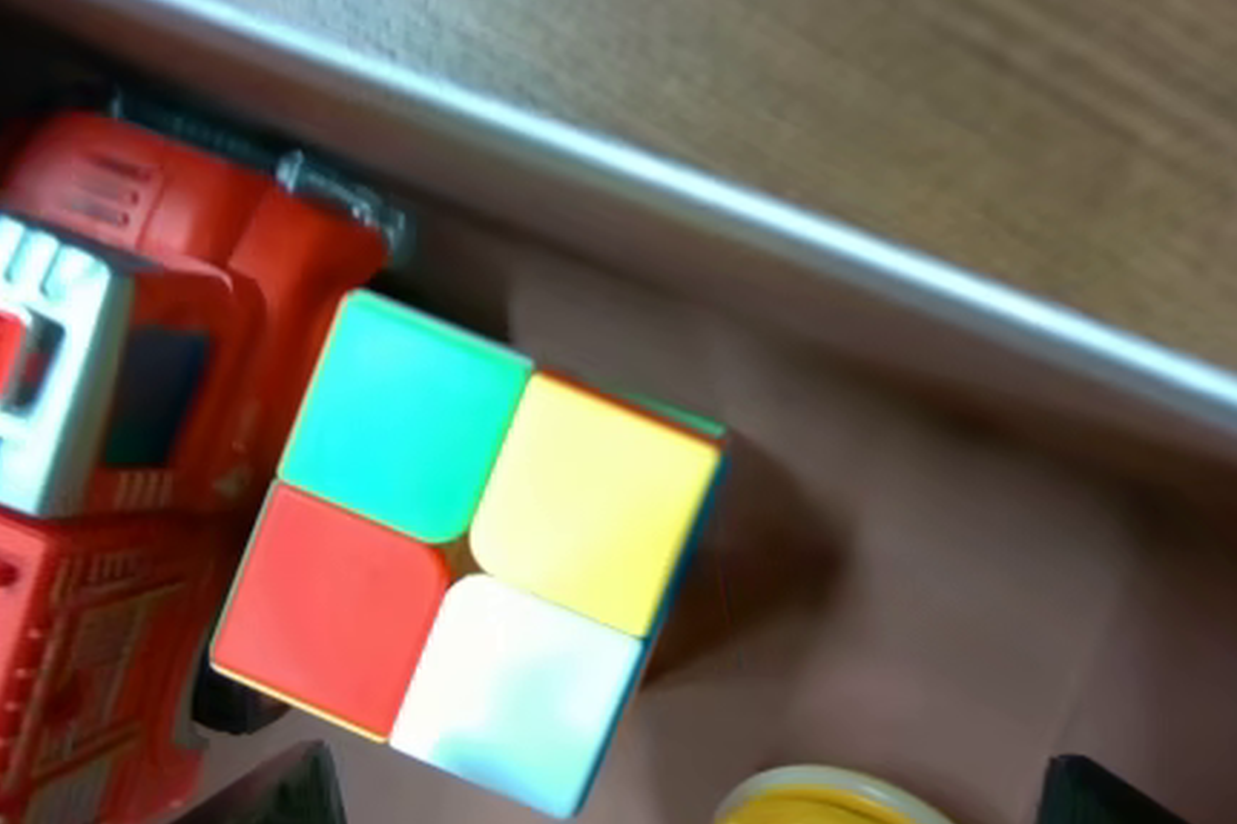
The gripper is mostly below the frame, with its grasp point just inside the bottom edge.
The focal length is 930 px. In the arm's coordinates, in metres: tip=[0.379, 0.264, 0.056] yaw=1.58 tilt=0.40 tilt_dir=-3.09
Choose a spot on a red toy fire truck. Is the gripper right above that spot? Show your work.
Red toy fire truck: at (61, 322)
Where the gripper would land: (714, 638)
Offset right in the image ≈ -0.068 m
Offset up in the image ≈ 0.048 m
Image right, in the arm's axes = (cos(yaw), sin(yaw)) = (cos(1.58), sin(1.58)) = (-0.009, 1.000)
Image up, in the arm's axes = (-sin(yaw), cos(yaw)) = (-1.000, -0.009)
Move = offset right · image right + offset up · image up = -0.068 · (-0.009, 1.000) + 0.048 · (-1.000, -0.009) = (-0.047, -0.068) m
New position = tip + move = (0.379, 0.264) + (-0.047, -0.068) = (0.332, 0.196) m
Length of the move = √((-0.047)² + (-0.068)²) = 0.083 m
Lined up (within 0.02 m)? 0.083 ≥ 0.02, so no
